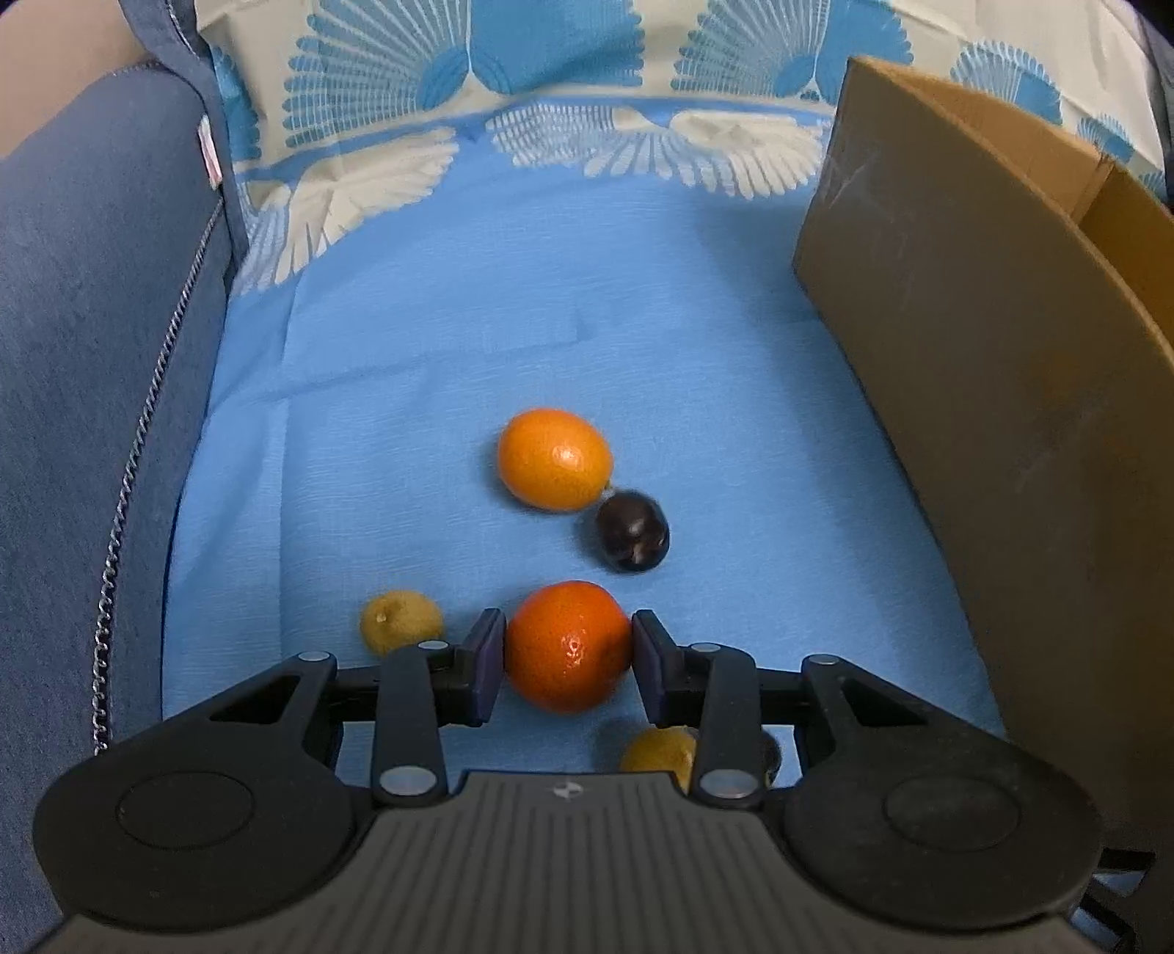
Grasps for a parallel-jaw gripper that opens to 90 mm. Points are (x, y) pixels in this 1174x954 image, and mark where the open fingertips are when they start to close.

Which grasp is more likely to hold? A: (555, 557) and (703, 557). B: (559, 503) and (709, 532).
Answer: A

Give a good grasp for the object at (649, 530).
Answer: [[577, 553], [677, 522]]

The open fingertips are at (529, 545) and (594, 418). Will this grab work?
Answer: Yes

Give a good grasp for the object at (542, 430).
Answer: [[450, 485], [661, 465]]

